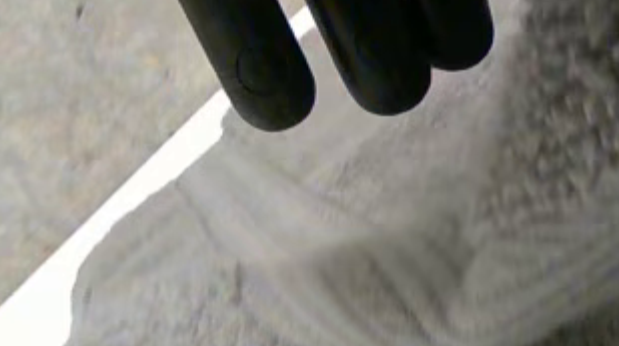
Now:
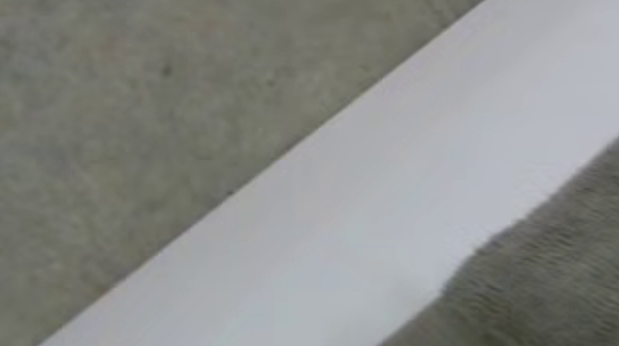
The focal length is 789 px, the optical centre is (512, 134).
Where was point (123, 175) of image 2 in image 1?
[51, 126]
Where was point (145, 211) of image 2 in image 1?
[82, 162]
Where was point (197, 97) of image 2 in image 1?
[118, 35]
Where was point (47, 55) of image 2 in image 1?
out of view
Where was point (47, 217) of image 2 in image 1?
out of view
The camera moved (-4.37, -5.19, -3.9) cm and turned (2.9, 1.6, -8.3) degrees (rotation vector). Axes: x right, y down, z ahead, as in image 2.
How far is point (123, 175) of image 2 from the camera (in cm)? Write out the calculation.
Same point in image 1: (51, 126)
Lens distortion: small
With the camera's turn undone = (51, 126) rotated by (-2.9, -1.6, 8.3) degrees = (25, 97)
Shift in x = 25 − 123 = -98 px
Pixels from centre = 25 − 512 = -487 px
Depth = (focal length × move right − pixels from centre × move ahead) ÷ shift = (789 × (-4.37) − (-487) × (-3.9)) ÷ (-98) = (-3447.93 − 1899.3) ÷ (-98) = -5347.23 ÷ (-98) = 54.6 cm
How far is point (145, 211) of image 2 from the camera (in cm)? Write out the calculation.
Same point in image 1: (82, 162)
Lens distortion: small
With the camera's turn undone = (82, 162) rotated by (-2.9, -1.6, 8.3) degrees = (50, 138)
Shift in x = 50 − 145 = -95 px
Pixels from centre = 50 − 512 = -462 px
Depth = (focal length × move right − pixels from centre × move ahead) ÷ shift = (789 × (-4.37) − (-462) × (-3.9)) ÷ (-95) = (-3447.93 − 1801.8) ÷ (-95) = -5249.73 ÷ (-95) = 55.3 cm
